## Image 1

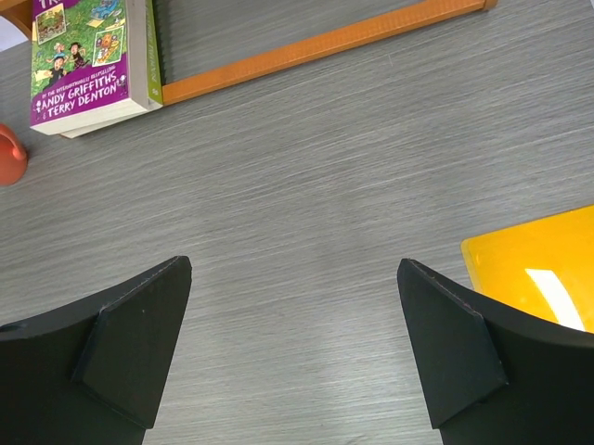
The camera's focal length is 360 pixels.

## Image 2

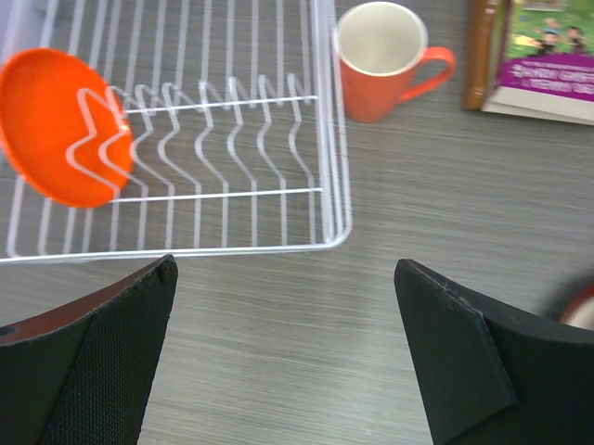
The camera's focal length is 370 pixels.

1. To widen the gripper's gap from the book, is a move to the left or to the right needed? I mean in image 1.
right
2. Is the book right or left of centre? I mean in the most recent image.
right
